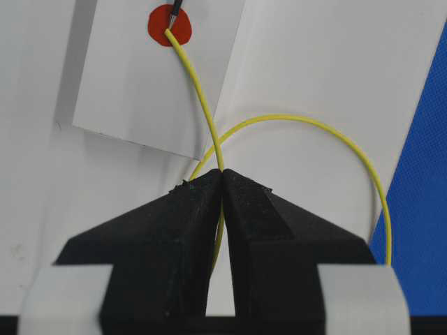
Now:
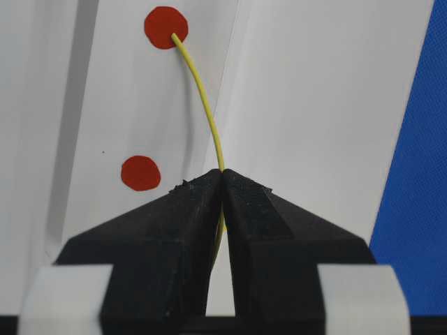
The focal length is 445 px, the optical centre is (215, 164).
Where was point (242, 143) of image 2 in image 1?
[277, 13]
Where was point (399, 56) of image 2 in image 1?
out of view
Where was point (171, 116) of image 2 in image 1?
out of view
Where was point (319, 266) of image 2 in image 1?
on the gripper
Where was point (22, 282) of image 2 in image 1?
[28, 153]
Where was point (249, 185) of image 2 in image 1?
on the gripper
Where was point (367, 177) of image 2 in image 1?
[407, 63]
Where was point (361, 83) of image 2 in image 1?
out of view
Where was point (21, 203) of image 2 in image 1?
[33, 63]
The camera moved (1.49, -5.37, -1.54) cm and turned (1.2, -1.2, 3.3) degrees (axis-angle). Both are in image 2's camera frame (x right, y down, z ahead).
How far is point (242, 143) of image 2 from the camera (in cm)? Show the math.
Match in image 1: (277, 13)
Lens distortion: small
With the camera's turn undone = (277, 13) rotated by (-1.2, 1.2, -3.3) degrees = (278, 19)
Shift in y = 19 - 143 = -124 px
Pixels from centre = 19 - 164 = -145 px
Depth = (focal length · move down - pixels from centre · move ahead) / shift = (445 · (-5.37) - (-145) · (-1.54)) / (-124) = (-2389.65 - 223.3) / (-124) = -2612.95 / (-124) = 21.1 cm
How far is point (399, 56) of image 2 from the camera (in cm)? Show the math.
Match in image 1: out of view, so can't triangulate
Depth ≈ 20.8 cm
